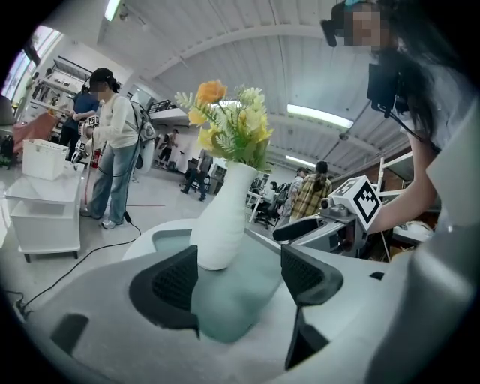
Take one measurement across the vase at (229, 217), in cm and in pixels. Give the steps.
Actual span ≈ 7.4 cm
Edge pixels: (205, 209), (244, 223)
Span in pixels = √((244 - 205)² + (223 - 209)²) = 41 px
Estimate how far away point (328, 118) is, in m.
1.477
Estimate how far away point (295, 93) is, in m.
1.677
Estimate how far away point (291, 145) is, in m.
3.883
